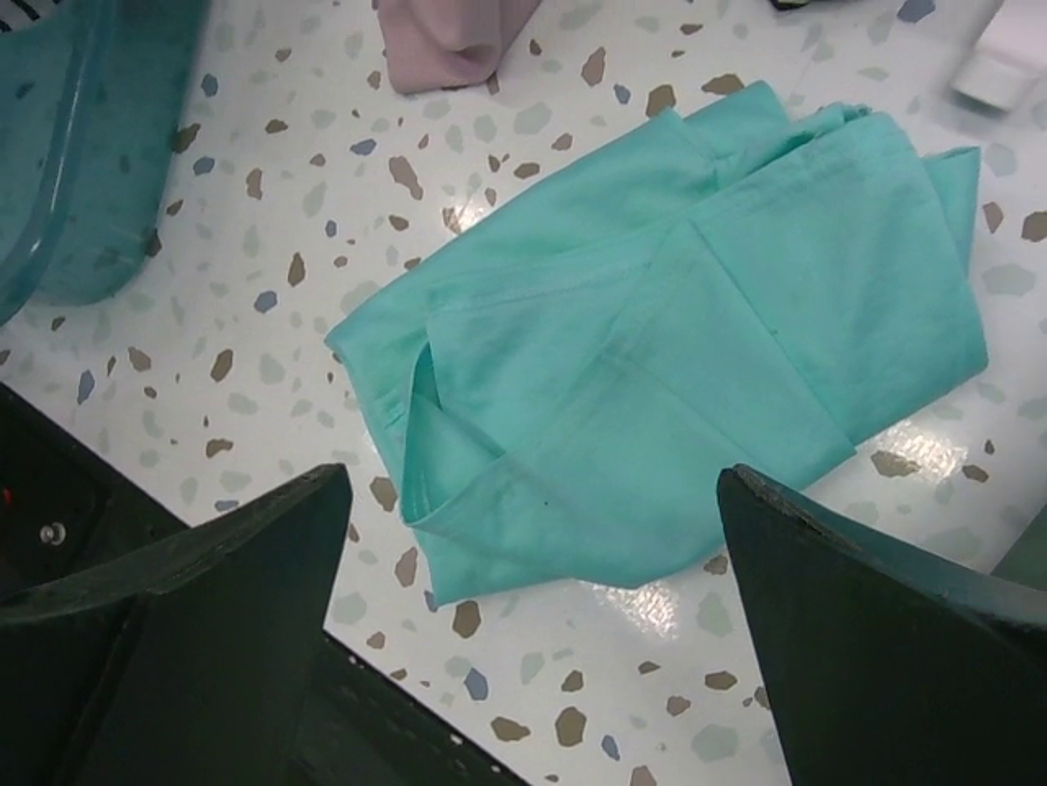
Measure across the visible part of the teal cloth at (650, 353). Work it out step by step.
Physical span ≈ 25.9 cm
Edges: (401, 494), (977, 169)
Span in pixels = √((977 - 401)² + (494 - 169)²) = 661 px
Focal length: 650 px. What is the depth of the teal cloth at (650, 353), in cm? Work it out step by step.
Depth = focal length × physical span / span in pixels = 650 × 25.9 / 661 = 25.5 cm
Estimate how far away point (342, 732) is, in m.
0.33
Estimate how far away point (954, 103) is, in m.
0.28
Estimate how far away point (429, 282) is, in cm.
32.8
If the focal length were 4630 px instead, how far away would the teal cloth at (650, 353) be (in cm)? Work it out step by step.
Depth = focal length × physical span / span in pixels = 4630 × 25.9 / 661 = 181.4 cm
